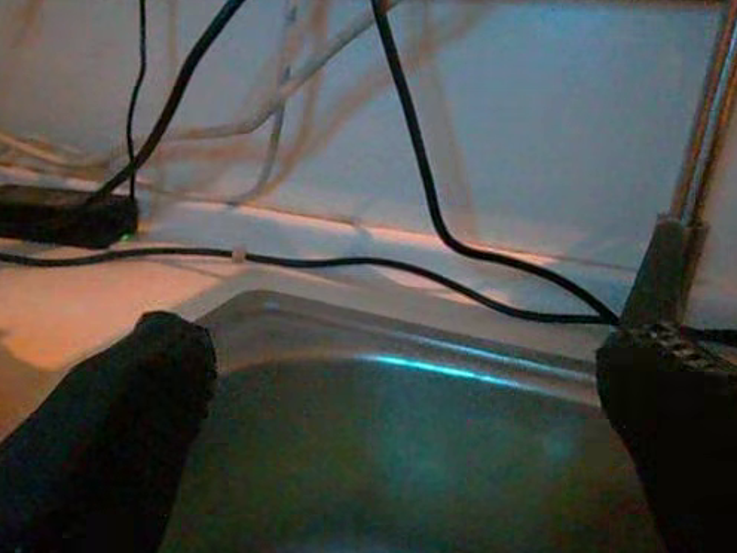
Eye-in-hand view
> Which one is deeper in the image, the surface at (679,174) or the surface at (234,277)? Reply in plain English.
The surface at (234,277) lies farther out.
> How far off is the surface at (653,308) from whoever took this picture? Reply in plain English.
About 30.2 centimeters from the camera.
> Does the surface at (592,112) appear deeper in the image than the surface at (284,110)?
nope
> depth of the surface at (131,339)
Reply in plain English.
Close to 8.6 centimeters.
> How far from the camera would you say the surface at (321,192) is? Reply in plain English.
44.4 centimeters from the camera.
